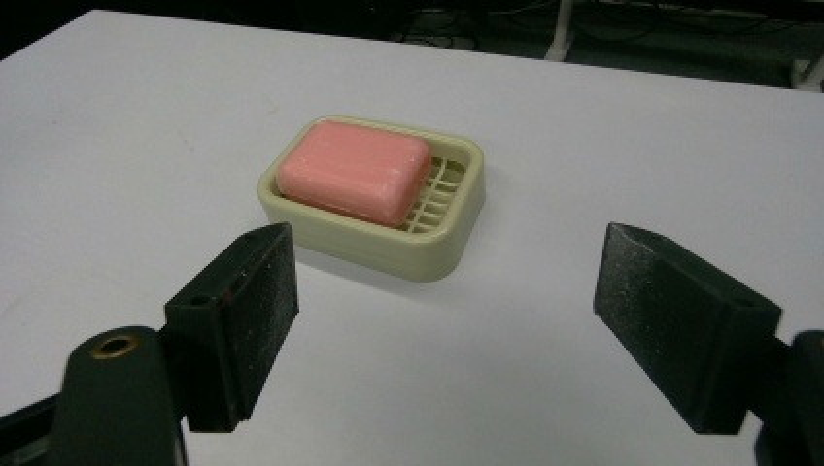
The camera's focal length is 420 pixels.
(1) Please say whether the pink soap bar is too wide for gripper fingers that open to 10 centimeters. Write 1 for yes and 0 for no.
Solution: 0
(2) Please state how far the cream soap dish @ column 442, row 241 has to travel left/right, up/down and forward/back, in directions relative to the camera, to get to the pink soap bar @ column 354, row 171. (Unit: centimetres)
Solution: 4.6 to the left; 3.7 up; 1.4 forward
